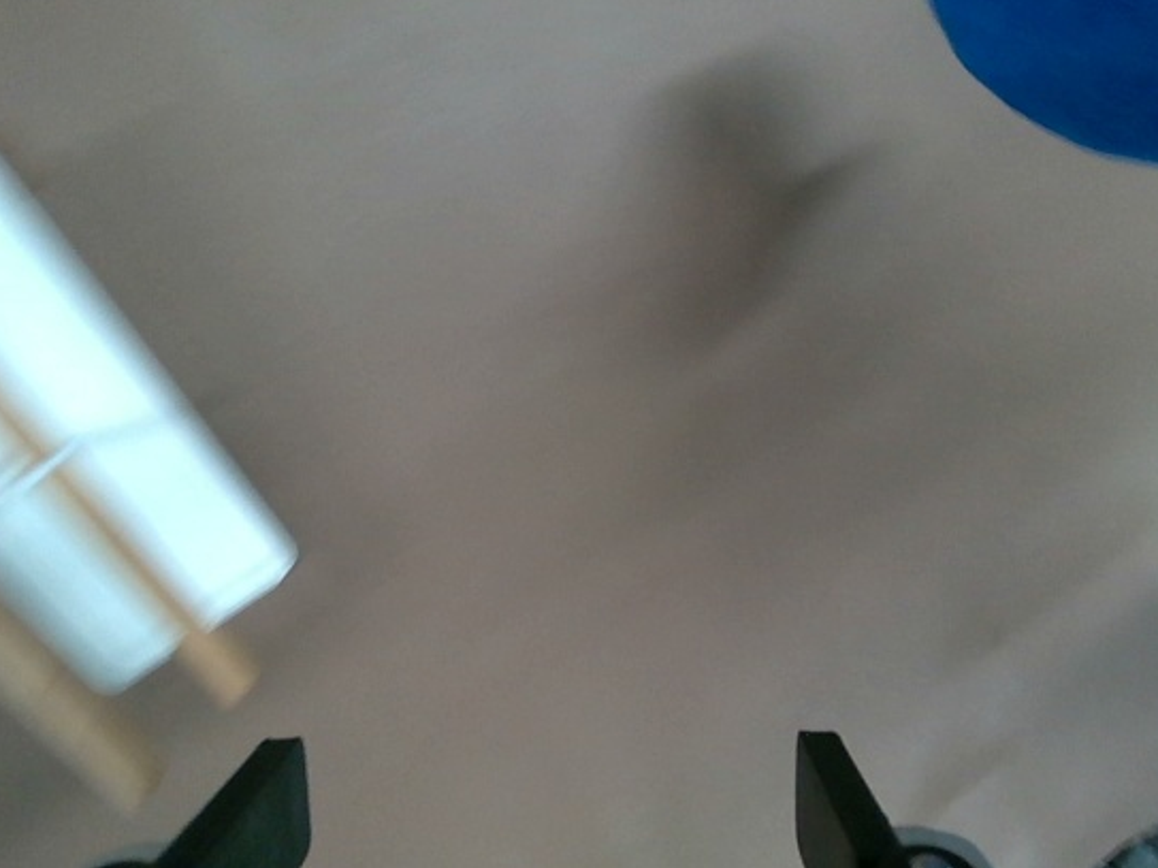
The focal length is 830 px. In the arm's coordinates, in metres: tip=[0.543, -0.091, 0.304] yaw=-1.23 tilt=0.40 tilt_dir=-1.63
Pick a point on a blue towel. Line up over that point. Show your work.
Blue towel: at (1129, 33)
Going straight down, the gripper lands at: (376, 431)
Gap right in the image ≈ 0.261 m
Gap up in the image ≈ 0.168 m
Image right, in the arm's axes = (cos(yaw), sin(yaw)) = (cos(-1.23), sin(-1.23)) = (0.334, -0.942)
Image up, in the arm's axes = (-sin(yaw), cos(yaw)) = (0.942, 0.334)
Move = gap right · image right + gap up · image up = 0.261 · (0.334, -0.942) + 0.168 · (0.942, 0.334) = (0.245, -0.190) m
Goal = tip + move = (0.543, -0.091) + (0.245, -0.190) = (0.788, -0.281) m
Length of the move = √(0.245² + (-0.190)²) = 0.310 m
Lined up before moving (within 0.02 m)? 0.310 ≥ 0.02, so no
